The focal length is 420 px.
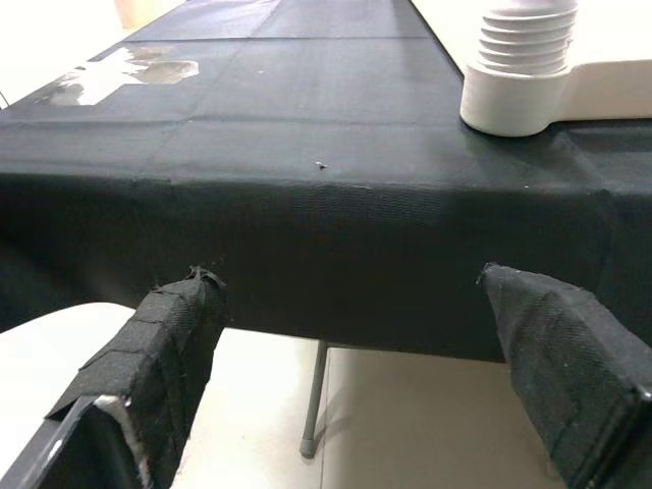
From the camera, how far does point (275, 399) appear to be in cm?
87.4

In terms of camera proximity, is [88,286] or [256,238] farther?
[88,286]

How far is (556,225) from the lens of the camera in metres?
0.21

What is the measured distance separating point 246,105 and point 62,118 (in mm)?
136

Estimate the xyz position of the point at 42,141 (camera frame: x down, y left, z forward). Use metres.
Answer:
(-0.072, 0.194, 0.280)

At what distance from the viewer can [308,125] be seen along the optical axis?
0.28m

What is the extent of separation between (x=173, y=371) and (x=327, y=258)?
0.548 ft

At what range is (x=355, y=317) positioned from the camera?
255 millimetres

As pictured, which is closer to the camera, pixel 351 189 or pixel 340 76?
pixel 351 189

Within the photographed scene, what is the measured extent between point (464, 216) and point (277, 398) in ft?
2.51

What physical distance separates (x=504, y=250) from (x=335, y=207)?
92 mm

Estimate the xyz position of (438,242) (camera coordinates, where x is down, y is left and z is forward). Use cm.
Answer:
(-0.2, -5.9, 22.1)

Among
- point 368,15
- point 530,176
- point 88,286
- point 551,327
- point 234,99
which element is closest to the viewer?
point 551,327

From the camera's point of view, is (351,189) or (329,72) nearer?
(351,189)

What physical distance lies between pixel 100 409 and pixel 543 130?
0.27 meters

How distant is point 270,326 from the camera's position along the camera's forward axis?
26.9 centimetres

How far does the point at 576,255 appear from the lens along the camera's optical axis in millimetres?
211

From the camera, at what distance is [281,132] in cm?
27.1

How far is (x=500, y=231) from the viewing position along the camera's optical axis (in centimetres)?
21.3

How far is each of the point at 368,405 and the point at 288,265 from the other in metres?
0.69

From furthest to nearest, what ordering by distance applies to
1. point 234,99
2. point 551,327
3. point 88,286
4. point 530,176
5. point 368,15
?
point 368,15, point 234,99, point 88,286, point 530,176, point 551,327

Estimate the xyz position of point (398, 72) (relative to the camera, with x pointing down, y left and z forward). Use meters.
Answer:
(-0.147, -0.060, 0.348)

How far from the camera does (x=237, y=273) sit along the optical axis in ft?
0.83
